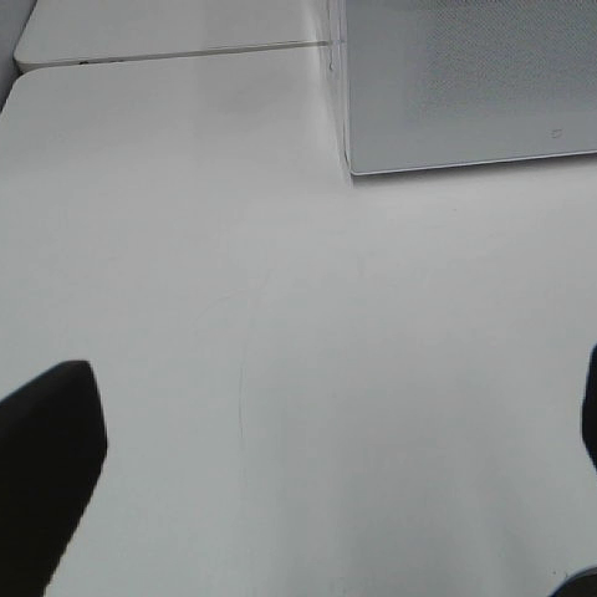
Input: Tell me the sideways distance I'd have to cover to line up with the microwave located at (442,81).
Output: right 7.9 cm
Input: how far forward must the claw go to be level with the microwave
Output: 38.4 cm
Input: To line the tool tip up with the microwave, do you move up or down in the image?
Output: up
